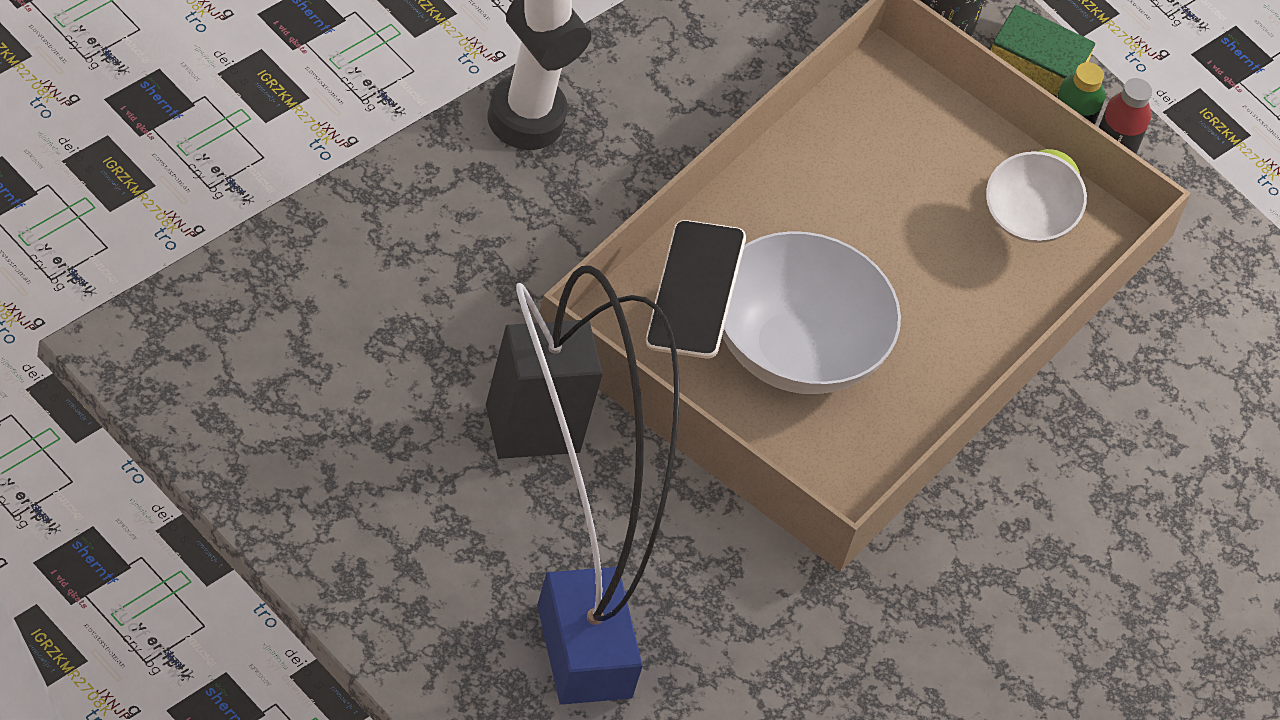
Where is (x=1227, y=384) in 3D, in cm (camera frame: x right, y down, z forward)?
(61.2, 2.6, 507.9)

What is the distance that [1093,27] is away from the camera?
21.354ft

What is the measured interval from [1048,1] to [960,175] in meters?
1.388

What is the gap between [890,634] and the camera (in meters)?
4.821

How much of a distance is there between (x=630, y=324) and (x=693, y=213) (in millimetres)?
167

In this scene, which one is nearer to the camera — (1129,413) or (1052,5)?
(1129,413)

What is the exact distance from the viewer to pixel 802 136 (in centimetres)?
517.3

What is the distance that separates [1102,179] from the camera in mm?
5193

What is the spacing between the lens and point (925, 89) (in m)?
5.241

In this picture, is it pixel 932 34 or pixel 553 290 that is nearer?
pixel 553 290

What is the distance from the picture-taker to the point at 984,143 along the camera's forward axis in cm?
521.1

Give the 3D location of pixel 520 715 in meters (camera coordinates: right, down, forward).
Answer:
(-0.115, 0.342, 4.691)

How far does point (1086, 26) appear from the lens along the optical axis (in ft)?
21.350

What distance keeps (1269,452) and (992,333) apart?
0.311 metres

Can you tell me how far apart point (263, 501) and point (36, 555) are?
1011 millimetres

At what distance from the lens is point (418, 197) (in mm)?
5039

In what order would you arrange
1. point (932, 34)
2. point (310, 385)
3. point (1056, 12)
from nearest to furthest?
point (310, 385), point (932, 34), point (1056, 12)
